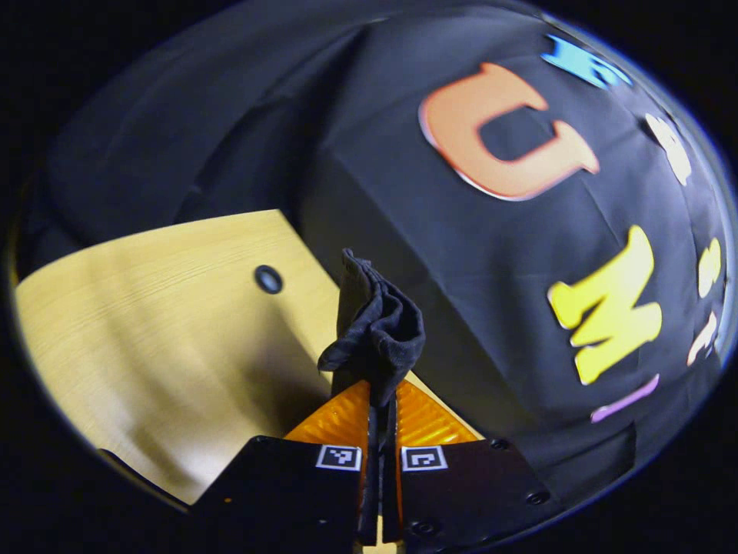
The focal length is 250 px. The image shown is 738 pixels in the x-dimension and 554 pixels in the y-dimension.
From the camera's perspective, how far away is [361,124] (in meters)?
0.42

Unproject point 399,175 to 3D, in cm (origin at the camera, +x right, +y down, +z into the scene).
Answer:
(5.5, -22.3, 43.8)

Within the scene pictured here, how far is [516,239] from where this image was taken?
409 mm

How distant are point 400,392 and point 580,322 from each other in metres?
0.54

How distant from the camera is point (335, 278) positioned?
0.56 metres

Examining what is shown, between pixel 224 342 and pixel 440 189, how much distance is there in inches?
17.98

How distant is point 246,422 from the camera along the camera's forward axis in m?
0.22

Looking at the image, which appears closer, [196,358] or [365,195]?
[196,358]

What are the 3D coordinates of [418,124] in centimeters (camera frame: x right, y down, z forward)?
(9.0, -34.7, 39.7)

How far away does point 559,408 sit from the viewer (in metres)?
0.45

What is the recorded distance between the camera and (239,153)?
0.49 meters

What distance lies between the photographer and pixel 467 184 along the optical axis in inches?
16.13

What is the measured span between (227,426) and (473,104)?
2.354 feet

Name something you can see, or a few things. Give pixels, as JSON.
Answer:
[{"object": "table", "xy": [161, 324]}, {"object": "cuffs", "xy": [374, 327]}]

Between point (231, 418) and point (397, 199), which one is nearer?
point (231, 418)

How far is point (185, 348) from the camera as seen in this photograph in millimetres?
219

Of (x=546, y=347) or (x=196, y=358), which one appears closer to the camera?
(x=196, y=358)

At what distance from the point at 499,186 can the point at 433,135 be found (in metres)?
0.17
